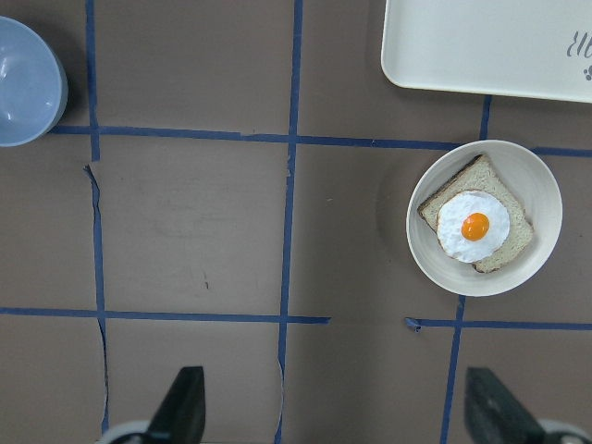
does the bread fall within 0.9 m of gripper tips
yes
